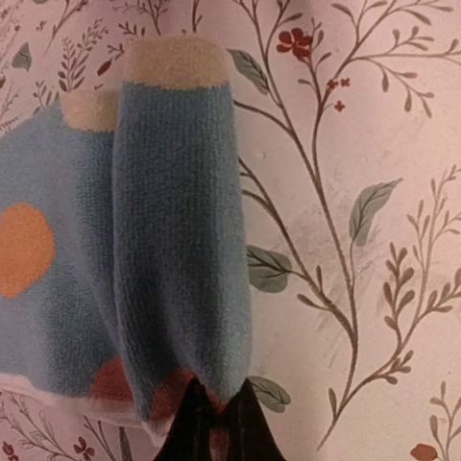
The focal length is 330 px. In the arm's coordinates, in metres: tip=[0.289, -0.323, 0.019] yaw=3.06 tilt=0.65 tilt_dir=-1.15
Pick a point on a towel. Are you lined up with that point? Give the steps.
Towel: at (94, 283)
Going straight down, the gripper lands at: (236, 375)
Offset right in the picture ≈ -0.044 m
Offset up in the picture ≈ 0.033 m
Picture right, in the arm's axes = (cos(yaw), sin(yaw)) = (cos(3.06), sin(3.06)) = (-0.997, 0.082)
Picture up, in the arm's axes = (-sin(yaw), cos(yaw)) = (-0.082, -0.997)
Move = offset right * picture right + offset up * picture up = -0.044 * (-0.997, 0.082) + 0.033 * (-0.082, -0.997) = (0.041, -0.037) m
New position = tip + move = (0.289, -0.323) + (0.041, -0.037) = (0.330, -0.360) m
Length of the move = sqrt(0.041^2 + (-0.037)^2) = 0.055 m
Lined up (within 0.02 m)? 0.055 >= 0.02, so no
